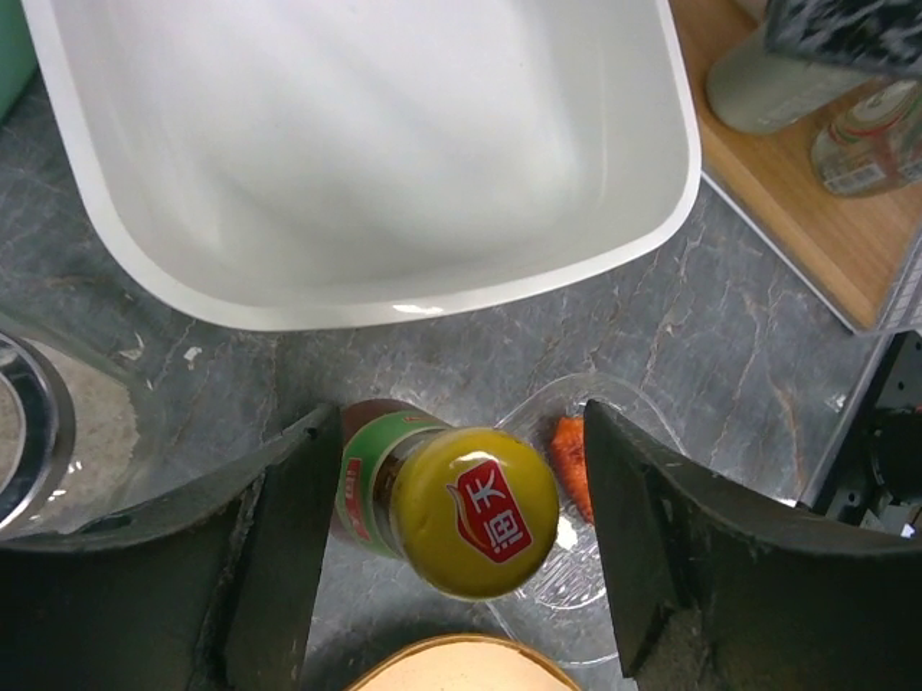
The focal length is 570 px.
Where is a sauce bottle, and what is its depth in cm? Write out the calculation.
Pixel: (442, 497)
Edges: (419, 575), (462, 428)
Size in the image = √((462 - 419)² + (575 - 428)²) = 153 px
Physical size ≈ 2.8 cm
Distance = focal length · physical size / size in the image = 570 · 2.8 / 153 = 10.4 cm
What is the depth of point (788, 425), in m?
0.389
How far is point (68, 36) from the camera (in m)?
0.198
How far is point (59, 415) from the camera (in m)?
0.159
